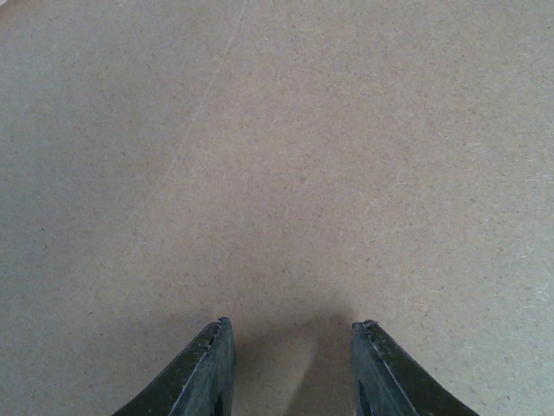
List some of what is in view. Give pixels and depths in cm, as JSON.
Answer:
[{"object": "board", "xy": [305, 174], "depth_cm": 11.9}]

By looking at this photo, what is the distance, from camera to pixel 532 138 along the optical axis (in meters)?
0.115

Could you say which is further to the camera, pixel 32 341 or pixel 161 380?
pixel 32 341

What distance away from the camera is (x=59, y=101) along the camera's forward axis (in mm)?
131

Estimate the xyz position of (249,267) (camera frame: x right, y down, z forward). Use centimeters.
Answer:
(-0.8, 1.8, 11.6)

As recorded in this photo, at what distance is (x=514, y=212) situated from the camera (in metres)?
0.112

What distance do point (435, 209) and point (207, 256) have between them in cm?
7.2

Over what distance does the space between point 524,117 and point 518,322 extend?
6.3cm

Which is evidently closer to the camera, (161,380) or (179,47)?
(161,380)

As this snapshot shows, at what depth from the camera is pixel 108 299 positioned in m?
0.118

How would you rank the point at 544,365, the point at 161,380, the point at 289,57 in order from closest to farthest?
the point at 161,380
the point at 544,365
the point at 289,57

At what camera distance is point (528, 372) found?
0.104 m

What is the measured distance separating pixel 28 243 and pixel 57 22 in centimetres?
8.0

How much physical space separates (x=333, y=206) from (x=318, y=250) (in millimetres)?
15

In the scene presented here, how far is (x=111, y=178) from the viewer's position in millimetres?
124

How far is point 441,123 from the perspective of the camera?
11.8 centimetres

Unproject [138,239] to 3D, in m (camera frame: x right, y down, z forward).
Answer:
(-0.044, 0.010, 0.120)

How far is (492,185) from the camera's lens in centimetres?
11.4
